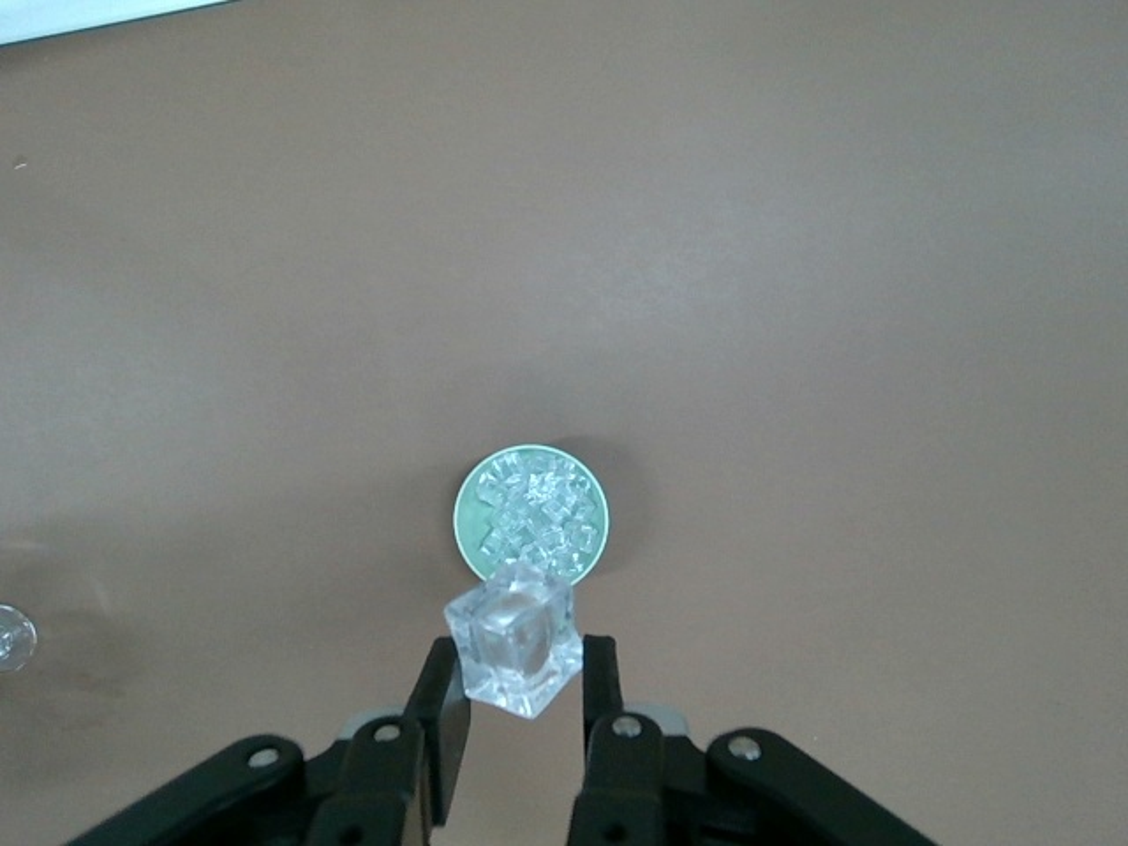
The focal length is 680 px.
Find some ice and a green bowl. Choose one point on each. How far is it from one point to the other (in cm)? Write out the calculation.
Ice: pixel (515, 633), depth ≈ 15.6 cm
Green bowl: pixel (471, 512), depth ≈ 60.1 cm
Offset across the image ≈ 7.8 cm
Depth offset = 60.1 − 15.6 = 44.5 cm
Total distance = √(offset across the image² + depth offset²) = √(7.8² + 44.5²) = 45.2 cm
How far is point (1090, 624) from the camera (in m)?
0.648
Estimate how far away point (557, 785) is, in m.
0.670
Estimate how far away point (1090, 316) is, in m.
0.616
